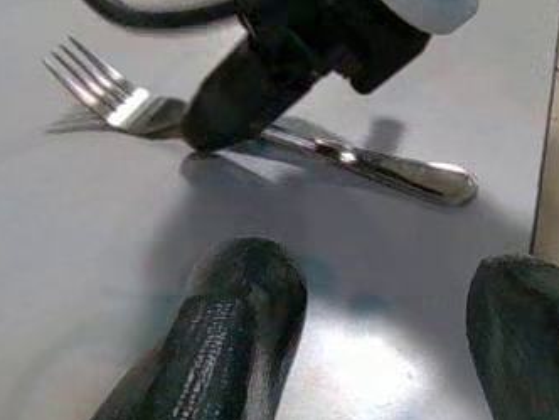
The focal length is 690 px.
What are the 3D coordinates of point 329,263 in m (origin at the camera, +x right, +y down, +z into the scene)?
(0.017, 0.018, 0.222)

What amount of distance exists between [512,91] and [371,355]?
0.143 metres

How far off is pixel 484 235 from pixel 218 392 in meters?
0.176

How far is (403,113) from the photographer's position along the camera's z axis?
0.275 meters

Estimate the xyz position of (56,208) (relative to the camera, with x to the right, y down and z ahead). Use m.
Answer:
(-0.081, 0.000, 0.253)

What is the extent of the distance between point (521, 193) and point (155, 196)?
0.132m

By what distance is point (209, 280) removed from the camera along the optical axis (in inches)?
3.30

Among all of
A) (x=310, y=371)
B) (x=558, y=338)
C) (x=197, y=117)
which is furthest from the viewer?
(x=197, y=117)

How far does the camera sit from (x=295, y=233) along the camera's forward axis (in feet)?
0.763

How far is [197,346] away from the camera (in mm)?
70

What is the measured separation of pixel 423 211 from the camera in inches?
9.23

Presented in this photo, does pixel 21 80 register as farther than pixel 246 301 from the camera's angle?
Yes

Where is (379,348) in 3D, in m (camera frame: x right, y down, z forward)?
(0.030, 0.041, 0.198)

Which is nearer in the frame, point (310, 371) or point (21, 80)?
point (310, 371)

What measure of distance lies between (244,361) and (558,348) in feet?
0.109

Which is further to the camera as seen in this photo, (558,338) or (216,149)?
(216,149)

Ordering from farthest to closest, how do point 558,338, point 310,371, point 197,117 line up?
point 197,117
point 310,371
point 558,338

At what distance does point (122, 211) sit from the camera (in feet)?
0.814

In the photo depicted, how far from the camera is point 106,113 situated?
29.1 centimetres

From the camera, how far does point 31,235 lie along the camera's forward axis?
24.4 centimetres

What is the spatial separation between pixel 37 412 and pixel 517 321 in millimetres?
152

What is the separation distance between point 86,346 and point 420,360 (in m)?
0.099

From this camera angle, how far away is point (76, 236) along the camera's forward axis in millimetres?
241
